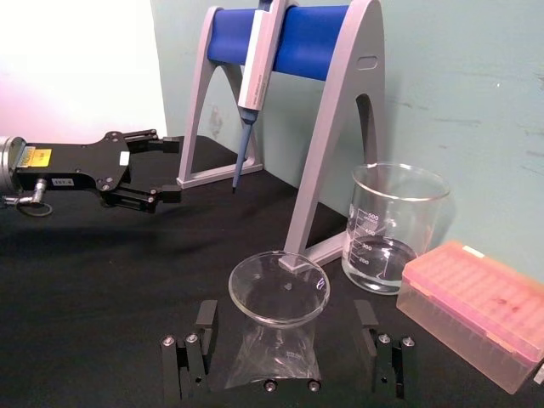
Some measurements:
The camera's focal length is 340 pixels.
Which sits further from the lens, the point at (x=115, y=98) or the yellow label at (x=34, y=155)?
The point at (x=115, y=98)
Between the yellow label at (x=34, y=155) and the point at (x=30, y=31), what's the distance, in millimeters?
699 mm
Please determine whether the point at (x=539, y=318) is closer to the camera than the point at (x=25, y=152). Reply YES or NO.
YES
camera to the point at (x=60, y=298) distance pls
Give it in millimeters.
333 mm
depth of the point at (x=30, y=31)
Give it in millimeters.
797 mm
distance from camera to the point at (x=146, y=30), in millimeters?
919 mm
